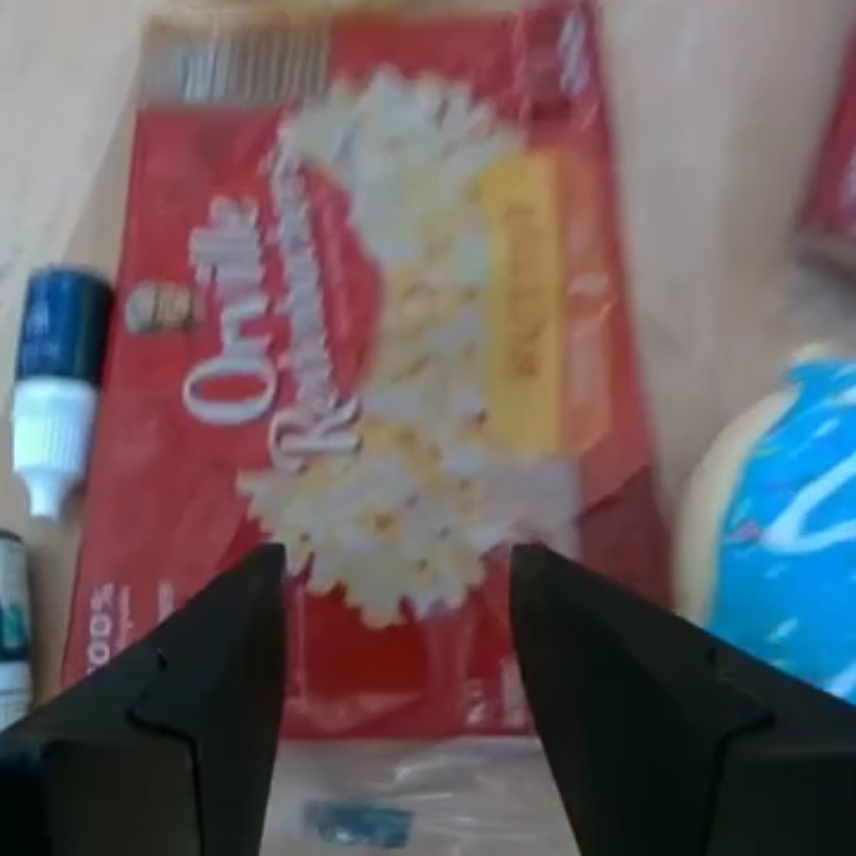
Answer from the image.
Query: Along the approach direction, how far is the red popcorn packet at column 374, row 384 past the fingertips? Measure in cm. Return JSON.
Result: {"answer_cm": 3.5}
